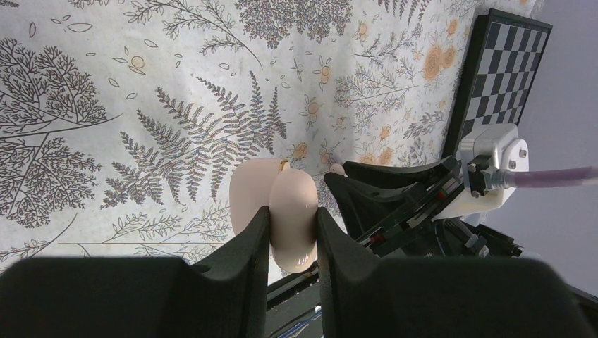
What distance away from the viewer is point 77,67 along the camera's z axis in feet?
0.558

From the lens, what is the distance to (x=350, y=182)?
29.9cm

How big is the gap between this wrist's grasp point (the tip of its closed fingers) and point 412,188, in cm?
12.3

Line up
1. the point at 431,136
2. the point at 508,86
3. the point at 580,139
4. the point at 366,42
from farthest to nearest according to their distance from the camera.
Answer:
the point at 580,139, the point at 508,86, the point at 431,136, the point at 366,42

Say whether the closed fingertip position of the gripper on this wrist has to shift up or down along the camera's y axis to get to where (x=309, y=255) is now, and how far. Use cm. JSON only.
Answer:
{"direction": "down", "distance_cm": 2.0}

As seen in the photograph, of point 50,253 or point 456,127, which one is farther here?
point 456,127

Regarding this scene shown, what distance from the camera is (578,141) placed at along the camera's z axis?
63.4 cm

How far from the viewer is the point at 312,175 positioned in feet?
1.075

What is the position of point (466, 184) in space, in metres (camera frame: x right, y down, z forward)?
(0.114, 0.009, 0.207)

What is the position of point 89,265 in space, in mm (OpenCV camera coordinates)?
(-23, 10, 33)

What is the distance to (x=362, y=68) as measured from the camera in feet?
1.049

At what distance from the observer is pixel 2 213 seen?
0.563ft

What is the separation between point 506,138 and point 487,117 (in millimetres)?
403

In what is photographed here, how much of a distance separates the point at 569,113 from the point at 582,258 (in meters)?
0.334

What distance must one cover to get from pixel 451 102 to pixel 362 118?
0.713ft

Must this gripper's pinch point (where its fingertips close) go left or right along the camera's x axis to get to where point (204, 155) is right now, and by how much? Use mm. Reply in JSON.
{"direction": "left", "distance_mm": 74}

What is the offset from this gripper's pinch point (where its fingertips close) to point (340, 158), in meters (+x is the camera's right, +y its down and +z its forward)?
(0.049, -0.035, 0.199)

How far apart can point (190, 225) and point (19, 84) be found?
0.143 metres

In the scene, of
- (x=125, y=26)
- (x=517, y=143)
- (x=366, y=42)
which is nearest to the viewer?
(x=125, y=26)

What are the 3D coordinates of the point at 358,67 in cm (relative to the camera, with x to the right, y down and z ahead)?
(6.0, -10.9, 31.5)

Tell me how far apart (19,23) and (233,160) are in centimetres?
15.1

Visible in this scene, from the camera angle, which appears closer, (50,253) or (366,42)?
(50,253)

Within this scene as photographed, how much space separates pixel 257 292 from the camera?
89mm

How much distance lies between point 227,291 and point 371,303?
0.079ft

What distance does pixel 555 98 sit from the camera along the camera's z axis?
0.639m

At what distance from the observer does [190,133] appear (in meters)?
0.225
